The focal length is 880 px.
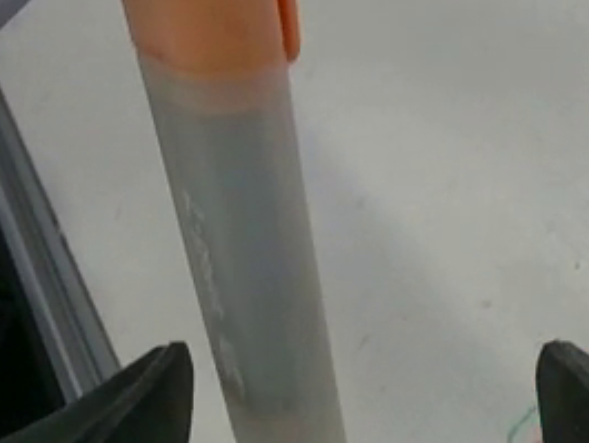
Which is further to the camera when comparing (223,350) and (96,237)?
(96,237)

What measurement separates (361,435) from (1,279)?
9.84 inches

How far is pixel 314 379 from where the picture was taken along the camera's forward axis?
127 mm

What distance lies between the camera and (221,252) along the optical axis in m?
0.114

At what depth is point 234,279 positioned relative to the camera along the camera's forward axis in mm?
116

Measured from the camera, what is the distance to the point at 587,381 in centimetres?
11.3

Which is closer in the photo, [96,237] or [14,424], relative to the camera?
[14,424]

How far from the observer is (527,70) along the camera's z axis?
39.5cm

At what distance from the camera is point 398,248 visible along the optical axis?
39.2cm

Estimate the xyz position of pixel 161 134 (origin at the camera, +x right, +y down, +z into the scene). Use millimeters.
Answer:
(-16, -11, 111)

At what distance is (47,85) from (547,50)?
1.145ft

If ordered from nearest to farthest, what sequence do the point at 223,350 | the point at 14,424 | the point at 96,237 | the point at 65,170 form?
the point at 223,350, the point at 14,424, the point at 96,237, the point at 65,170

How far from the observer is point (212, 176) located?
0.108 m

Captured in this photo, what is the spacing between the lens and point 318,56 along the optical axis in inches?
18.57

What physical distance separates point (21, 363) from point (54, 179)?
5.06 inches

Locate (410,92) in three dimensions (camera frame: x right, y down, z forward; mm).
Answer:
(57, -63, 427)

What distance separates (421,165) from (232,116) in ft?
1.013

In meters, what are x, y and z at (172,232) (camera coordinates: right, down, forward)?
(-0.064, 0.006, 0.476)

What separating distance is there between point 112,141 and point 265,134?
1.460 ft

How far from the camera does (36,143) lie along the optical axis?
579 mm

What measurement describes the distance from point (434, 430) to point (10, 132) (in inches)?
14.97

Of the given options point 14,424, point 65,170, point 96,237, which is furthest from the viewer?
point 65,170
